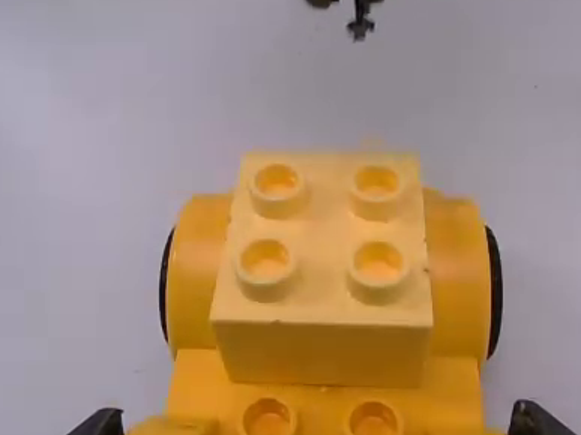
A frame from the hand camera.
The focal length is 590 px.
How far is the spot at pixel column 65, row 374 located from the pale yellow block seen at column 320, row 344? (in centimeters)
Roughly 6.6 centimeters in a straight line.
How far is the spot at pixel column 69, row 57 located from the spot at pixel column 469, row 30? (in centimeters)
Roughly 14.2 centimeters in a straight line.
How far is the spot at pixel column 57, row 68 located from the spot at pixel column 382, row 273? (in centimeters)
Roughly 16.7 centimeters in a straight line.
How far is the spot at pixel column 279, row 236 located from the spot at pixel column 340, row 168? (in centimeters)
Roughly 1.8 centimeters in a straight line.
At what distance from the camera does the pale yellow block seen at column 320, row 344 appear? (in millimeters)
Roughly 86 millimeters.
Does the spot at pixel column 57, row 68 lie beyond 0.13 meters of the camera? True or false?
true
